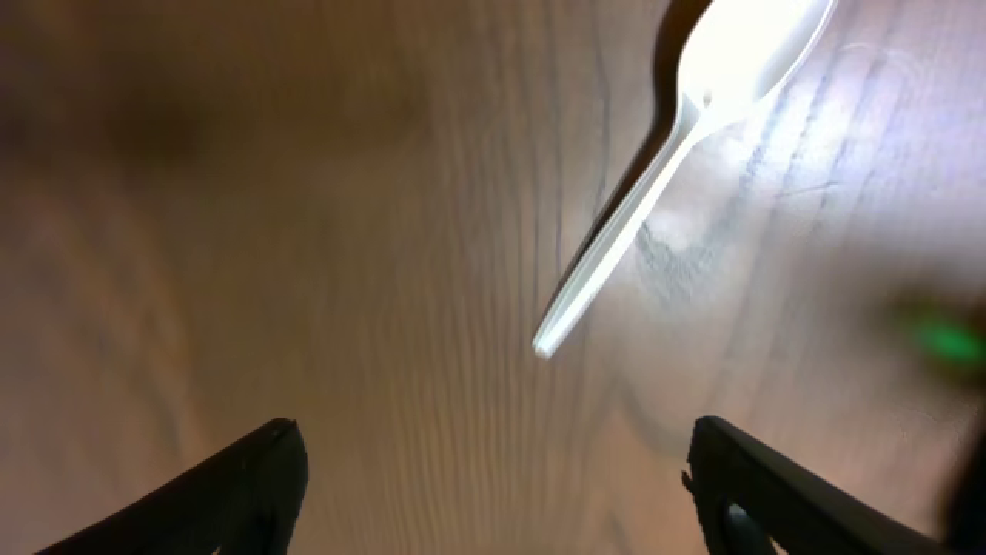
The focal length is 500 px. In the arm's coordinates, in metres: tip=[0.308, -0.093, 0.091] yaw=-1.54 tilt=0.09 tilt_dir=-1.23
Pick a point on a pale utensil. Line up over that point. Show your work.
Pale utensil: at (755, 36)
Spot straight below the gripper: (467, 259)
Offset right in the image: about 0.095 m
Offset up in the image: about 0.078 m
Image right, in the arm's axes = (cos(yaw), sin(yaw)) = (cos(-1.54), sin(-1.54)) = (0.031, -1.000)
Image up, in the arm's axes = (-sin(yaw), cos(yaw)) = (1.000, 0.031)
Move = offset right * image right + offset up * image up = 0.095 * (0.031, -1.000) + 0.078 * (1.000, 0.031) = (0.081, -0.093) m
Target = tip + move = (0.308, -0.093) + (0.081, -0.093) = (0.389, -0.186) m
Distance to move = sqrt(0.081^2 + (-0.093)^2) = 0.123 m
Lined up to begin with (within 0.02 m)? 0.123 >= 0.02, so no
